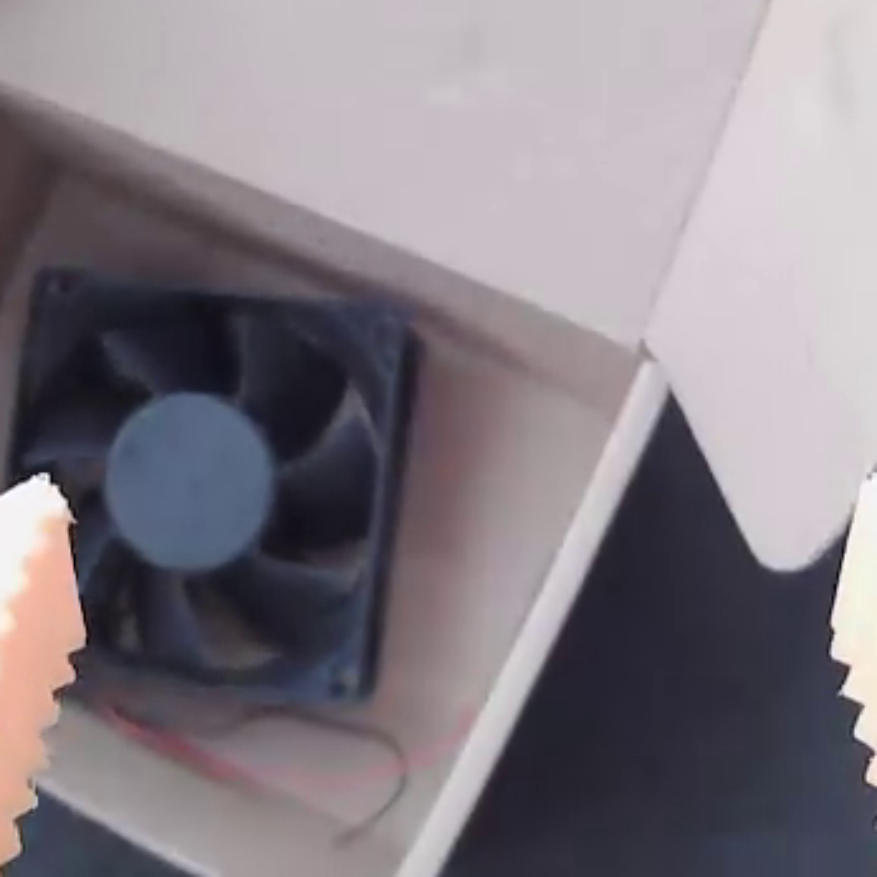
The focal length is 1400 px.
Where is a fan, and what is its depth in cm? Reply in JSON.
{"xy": [216, 494], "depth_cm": 31.1}
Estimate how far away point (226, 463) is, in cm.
31.3
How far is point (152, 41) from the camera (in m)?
0.261
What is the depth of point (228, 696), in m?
0.319
